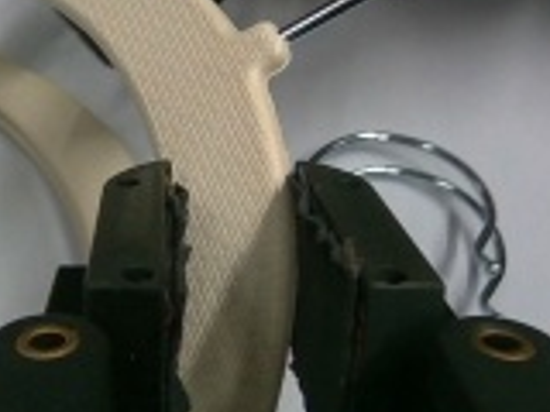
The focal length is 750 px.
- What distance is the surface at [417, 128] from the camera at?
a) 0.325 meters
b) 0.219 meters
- b
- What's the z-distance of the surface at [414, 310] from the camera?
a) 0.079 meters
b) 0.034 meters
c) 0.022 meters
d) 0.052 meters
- a
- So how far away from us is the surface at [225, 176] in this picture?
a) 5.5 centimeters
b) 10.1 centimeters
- b
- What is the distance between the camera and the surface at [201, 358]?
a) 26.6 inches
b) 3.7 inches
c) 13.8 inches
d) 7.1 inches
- b
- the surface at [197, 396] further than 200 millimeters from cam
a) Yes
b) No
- b
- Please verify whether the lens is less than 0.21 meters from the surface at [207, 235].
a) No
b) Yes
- b
